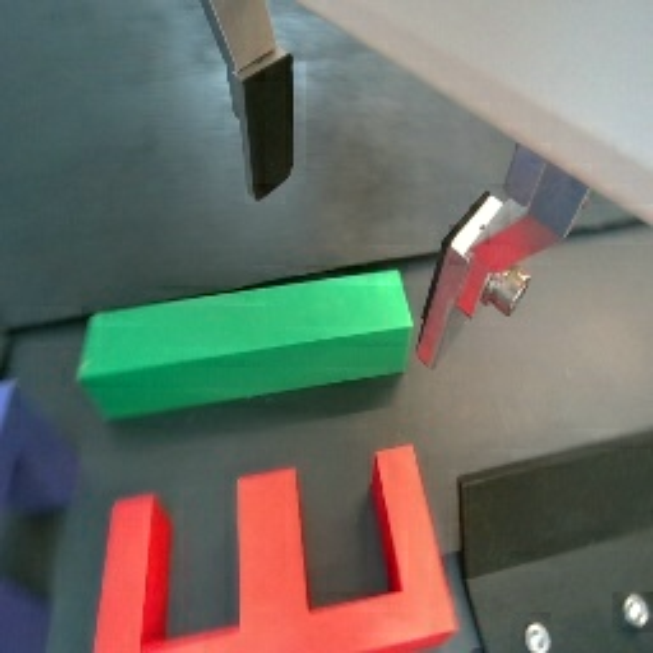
Input: Report the depth value at the spot at (65, 613).
Output: 8.1 inches
Input: Out of the spot at (233, 340) and the spot at (531, 215), which is closer in?
Output: the spot at (531, 215)
Input: How far would I have to move to get from the spot at (200, 49) to the spot at (327, 564) in a straight line?
Output: 10.6 inches
Input: Is the spot at (200, 49) further back in the scene than the spot at (327, 564)?
Output: yes
Input: Need depth of the spot at (483, 478) from the camera.
Output: 7.7 inches
Input: Can you tell how far the spot at (468, 564) is from the camera?
Output: 7.9 inches
Input: Give an estimate of the distance between the spot at (531, 215) and the spot at (233, 340).
Output: 7.1 inches
